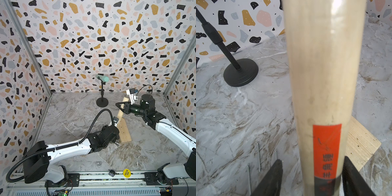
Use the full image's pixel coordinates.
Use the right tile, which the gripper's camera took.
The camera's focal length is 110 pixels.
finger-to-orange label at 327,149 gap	0.044 meters
